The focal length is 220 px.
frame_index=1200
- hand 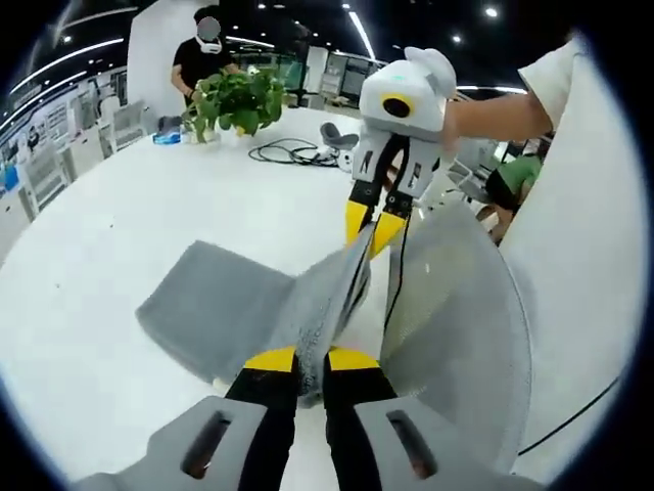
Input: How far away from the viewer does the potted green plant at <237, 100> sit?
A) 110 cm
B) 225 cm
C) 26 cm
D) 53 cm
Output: D
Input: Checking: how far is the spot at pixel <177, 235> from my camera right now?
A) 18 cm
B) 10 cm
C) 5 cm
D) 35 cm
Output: D
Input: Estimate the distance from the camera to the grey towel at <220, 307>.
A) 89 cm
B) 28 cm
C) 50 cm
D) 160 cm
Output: B
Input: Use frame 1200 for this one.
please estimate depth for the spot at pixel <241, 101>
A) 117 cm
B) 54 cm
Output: B
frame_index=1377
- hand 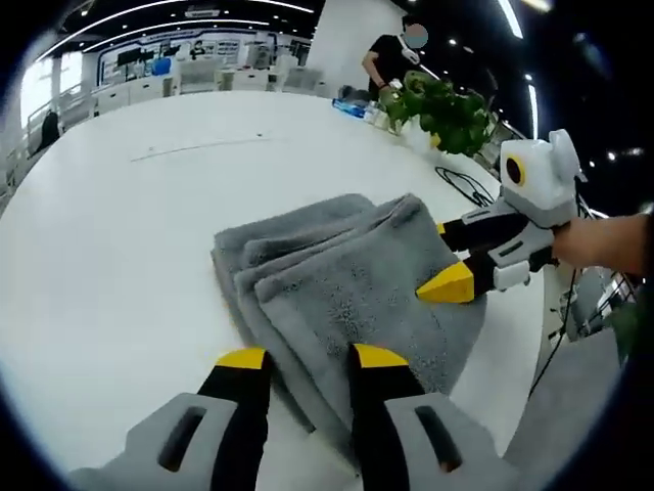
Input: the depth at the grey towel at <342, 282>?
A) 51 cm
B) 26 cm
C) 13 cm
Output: C
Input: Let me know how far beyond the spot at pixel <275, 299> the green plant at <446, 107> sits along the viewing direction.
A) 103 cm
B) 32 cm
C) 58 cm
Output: B
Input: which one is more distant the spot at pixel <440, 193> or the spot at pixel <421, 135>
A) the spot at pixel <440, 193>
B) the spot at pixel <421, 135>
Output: B
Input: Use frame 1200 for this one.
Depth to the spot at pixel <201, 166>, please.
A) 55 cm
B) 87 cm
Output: A
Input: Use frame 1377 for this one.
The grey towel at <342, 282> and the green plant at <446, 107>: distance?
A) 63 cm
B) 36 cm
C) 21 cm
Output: A
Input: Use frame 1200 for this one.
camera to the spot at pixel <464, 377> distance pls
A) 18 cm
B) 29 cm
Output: A
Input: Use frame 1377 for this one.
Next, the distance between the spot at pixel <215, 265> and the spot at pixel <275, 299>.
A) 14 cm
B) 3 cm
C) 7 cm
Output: C
